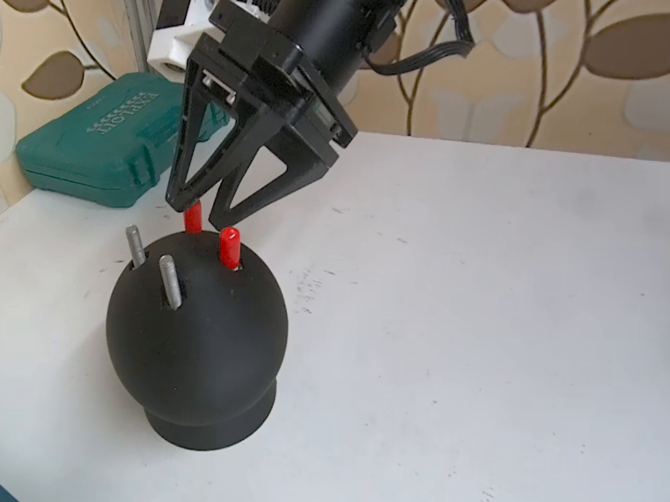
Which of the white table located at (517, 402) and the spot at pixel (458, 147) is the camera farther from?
The spot at pixel (458, 147).

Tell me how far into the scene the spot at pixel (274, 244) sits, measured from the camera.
47.9cm.

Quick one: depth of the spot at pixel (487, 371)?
37.0cm.

